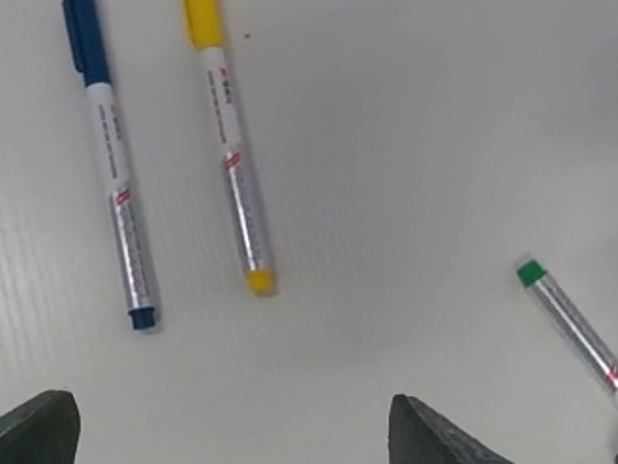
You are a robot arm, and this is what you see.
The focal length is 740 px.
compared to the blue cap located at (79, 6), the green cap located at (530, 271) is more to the right in this shot.
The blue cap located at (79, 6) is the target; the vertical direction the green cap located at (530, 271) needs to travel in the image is up.
